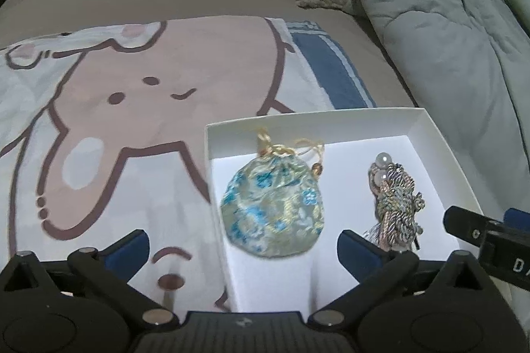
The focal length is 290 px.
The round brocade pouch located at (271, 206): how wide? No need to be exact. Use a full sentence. For the round brocade pouch located at (271, 206), the width is 3 inches.
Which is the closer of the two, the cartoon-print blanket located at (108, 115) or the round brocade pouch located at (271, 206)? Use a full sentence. Comparing how far the cartoon-print blanket located at (108, 115) and the round brocade pouch located at (271, 206) are from the camera, the nearer is the round brocade pouch.
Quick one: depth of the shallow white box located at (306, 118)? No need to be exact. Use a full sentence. The shallow white box located at (306, 118) lies at roughly 11 inches from the camera.
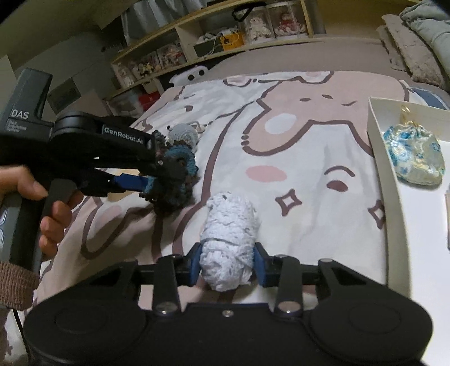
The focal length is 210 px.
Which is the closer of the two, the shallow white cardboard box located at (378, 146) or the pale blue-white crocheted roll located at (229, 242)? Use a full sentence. Comparing how far the shallow white cardboard box located at (378, 146) and the pale blue-white crocheted roll located at (229, 242) are from the camera, the nearer is the pale blue-white crocheted roll.
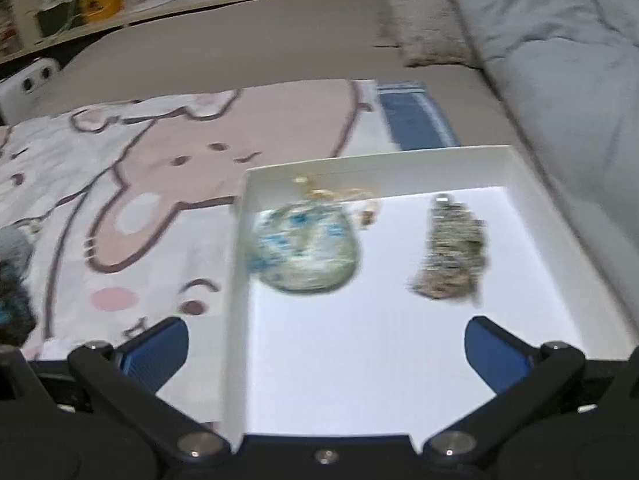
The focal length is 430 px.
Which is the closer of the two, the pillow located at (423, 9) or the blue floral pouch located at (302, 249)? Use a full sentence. Comparing how far the pillow located at (423, 9) and the blue floral pouch located at (302, 249) are from the camera, the nearer is the blue floral pouch.
